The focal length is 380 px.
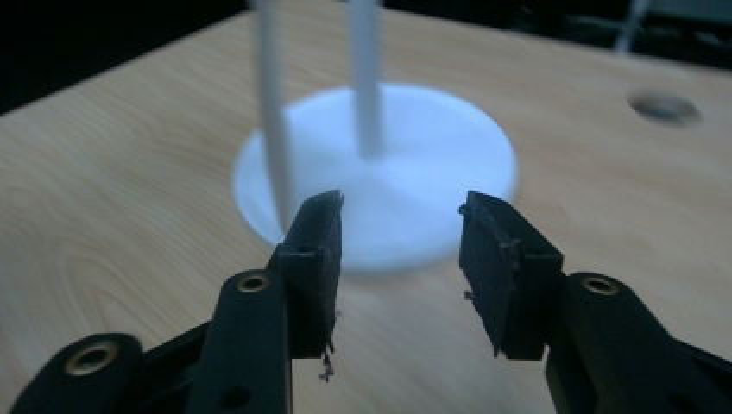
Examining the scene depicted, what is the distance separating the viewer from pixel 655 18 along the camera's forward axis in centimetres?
162.4

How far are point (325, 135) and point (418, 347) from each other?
0.188m

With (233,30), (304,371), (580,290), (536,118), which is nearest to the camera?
(580,290)

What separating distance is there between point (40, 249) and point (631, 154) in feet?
1.422

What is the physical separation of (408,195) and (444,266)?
55mm

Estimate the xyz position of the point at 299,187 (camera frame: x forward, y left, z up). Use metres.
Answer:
(0.269, 0.047, 0.014)

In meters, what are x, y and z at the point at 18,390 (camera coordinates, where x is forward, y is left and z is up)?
(0.194, 0.180, -0.095)

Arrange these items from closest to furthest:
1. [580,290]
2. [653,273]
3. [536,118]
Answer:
[580,290], [653,273], [536,118]

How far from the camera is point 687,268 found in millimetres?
209

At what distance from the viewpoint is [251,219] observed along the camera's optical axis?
0.812 feet

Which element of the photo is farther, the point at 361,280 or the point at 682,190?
the point at 682,190

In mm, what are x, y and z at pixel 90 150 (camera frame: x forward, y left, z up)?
(343, 253, 51)

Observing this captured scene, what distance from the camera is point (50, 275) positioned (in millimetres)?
245

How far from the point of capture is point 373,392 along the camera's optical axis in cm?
17.8

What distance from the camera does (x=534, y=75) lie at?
0.371m

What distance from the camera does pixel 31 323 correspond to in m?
0.221

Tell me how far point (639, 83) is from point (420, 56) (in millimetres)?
214

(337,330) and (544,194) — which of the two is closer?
(337,330)

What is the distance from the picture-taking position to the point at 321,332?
0.076 metres

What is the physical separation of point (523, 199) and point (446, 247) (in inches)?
2.85

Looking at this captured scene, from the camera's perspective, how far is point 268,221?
246 millimetres

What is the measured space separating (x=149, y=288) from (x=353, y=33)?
0.198 meters
